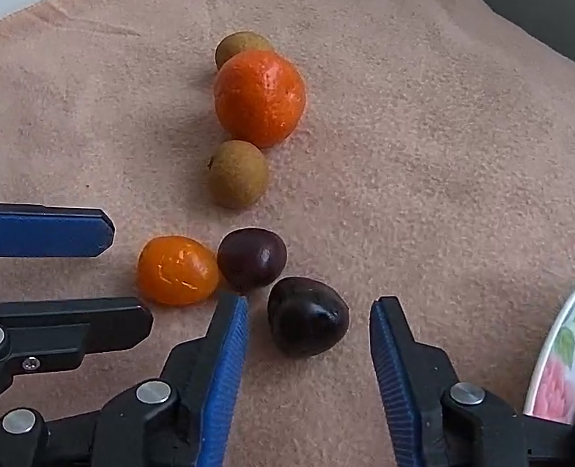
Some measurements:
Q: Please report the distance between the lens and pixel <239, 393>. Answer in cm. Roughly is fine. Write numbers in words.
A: Fourteen centimetres.
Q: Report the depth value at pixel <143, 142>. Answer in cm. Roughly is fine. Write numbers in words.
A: Twenty centimetres.
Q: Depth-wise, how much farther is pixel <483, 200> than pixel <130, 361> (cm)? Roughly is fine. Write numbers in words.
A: Three centimetres.
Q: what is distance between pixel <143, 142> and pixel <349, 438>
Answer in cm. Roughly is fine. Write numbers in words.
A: Fifteen centimetres.
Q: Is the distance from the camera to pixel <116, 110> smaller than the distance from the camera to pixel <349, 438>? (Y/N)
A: N.
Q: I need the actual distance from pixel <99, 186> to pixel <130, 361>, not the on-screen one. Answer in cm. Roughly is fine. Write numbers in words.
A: Eight centimetres.
